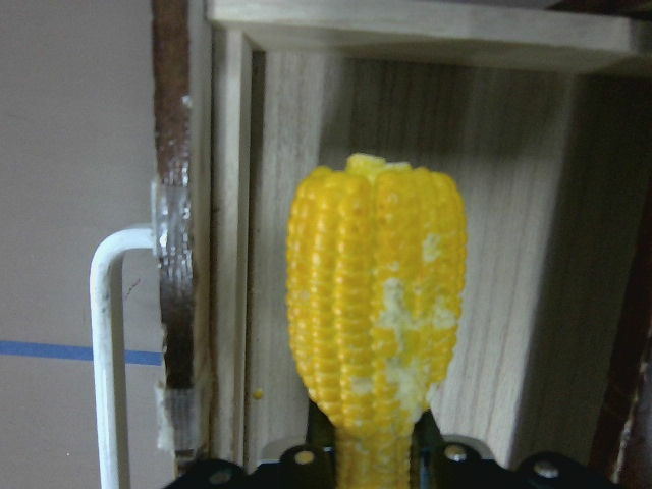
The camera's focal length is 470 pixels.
[INFO] the spot at pixel (x=449, y=185) observed depth (meters): 0.127
[INFO] the spot at pixel (x=449, y=185) to the spot at pixel (x=443, y=284) straight line (meters): 0.027
[INFO] the spot at pixel (x=34, y=166) vs the spot at pixel (x=574, y=398) closest: spot at pixel (x=574, y=398)
[INFO] viewer distance to the spot at pixel (x=280, y=402) (meters): 0.220
[INFO] depth of the spot at pixel (x=443, y=284) (meters): 0.125
[INFO] dist the spot at pixel (x=280, y=402) to the spot at pixel (x=332, y=194) (meters): 0.133
[INFO] estimated depth of the spot at pixel (x=332, y=194) (meters): 0.121
